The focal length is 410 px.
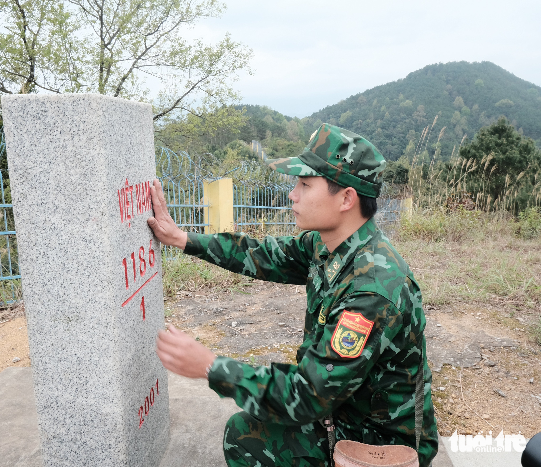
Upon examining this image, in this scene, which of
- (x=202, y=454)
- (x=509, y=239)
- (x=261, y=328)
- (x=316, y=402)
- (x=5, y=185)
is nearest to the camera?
(x=316, y=402)

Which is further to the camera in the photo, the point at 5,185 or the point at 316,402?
the point at 5,185

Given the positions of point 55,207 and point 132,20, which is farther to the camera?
point 132,20

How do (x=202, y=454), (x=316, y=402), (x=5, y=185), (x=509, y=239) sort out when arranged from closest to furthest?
(x=316, y=402), (x=202, y=454), (x=509, y=239), (x=5, y=185)

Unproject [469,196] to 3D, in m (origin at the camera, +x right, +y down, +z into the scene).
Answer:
(4.19, -0.79, 8.72)

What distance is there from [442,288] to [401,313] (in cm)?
334

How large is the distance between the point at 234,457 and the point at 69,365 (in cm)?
69

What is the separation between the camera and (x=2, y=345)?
3.53 meters

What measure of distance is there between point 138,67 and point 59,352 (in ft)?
53.7

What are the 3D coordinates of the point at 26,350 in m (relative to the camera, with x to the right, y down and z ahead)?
(-2.03, 0.97, 3.44)

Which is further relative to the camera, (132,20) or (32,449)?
(132,20)

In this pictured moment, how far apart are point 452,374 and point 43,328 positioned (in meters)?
2.57

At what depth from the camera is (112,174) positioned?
1.33 metres

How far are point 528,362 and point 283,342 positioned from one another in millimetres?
1795

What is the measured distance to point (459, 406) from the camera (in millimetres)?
2531

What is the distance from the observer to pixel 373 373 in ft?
4.48

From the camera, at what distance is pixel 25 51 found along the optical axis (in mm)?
13289

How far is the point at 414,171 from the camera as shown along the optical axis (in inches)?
303

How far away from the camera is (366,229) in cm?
149

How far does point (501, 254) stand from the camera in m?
5.74

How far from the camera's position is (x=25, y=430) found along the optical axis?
2.05 meters

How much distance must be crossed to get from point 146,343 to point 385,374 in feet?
3.06

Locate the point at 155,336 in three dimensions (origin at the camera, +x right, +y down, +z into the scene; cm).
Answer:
(-50, 44, 179)
